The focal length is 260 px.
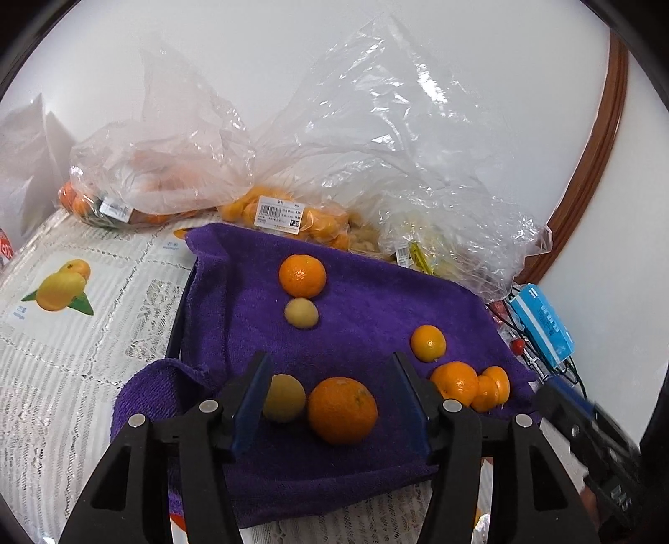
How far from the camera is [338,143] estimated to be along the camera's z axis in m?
0.145

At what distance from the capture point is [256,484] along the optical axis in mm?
81

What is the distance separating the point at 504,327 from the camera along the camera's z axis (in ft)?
1.129

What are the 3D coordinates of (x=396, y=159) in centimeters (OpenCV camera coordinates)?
(4.0, -7.9, 13.8)

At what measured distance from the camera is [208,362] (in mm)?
137

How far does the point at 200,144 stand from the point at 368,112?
128 millimetres

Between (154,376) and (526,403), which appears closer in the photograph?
(154,376)

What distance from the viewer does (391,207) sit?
0.907ft

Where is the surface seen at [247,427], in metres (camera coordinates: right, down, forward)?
(-0.028, 0.047, 0.076)

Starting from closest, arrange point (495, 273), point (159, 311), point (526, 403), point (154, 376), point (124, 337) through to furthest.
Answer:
point (154, 376) → point (124, 337) → point (159, 311) → point (526, 403) → point (495, 273)

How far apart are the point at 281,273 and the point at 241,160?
3.98 inches

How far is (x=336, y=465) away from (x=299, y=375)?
0.218 feet

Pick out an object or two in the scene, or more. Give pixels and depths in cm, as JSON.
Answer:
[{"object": "yellow-green fruit", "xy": [284, 396], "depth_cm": 13.0}, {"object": "blue box", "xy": [544, 327], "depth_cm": 32.7}, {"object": "purple towel", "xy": [376, 301], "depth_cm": 27.0}]

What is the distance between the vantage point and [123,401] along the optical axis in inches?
3.03

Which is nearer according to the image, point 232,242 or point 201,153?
point 201,153

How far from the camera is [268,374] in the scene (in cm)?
10.5

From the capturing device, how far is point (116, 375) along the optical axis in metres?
0.112

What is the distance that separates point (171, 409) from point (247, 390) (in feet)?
0.148
